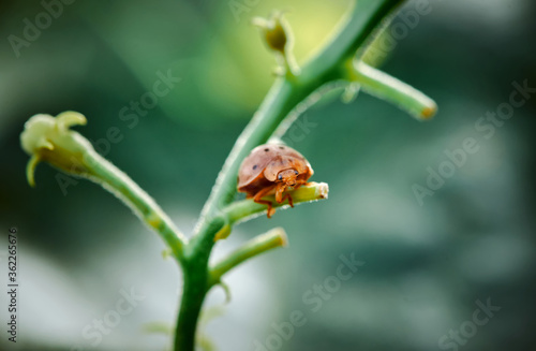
The physical width of the green plant stem located at (135, 201) comes out to 0.2cm.
The span of the green plant stem located at (135, 201) along its longest direction is 1.2cm.
The distance from the camera to the beetle shell is 6.5cm.
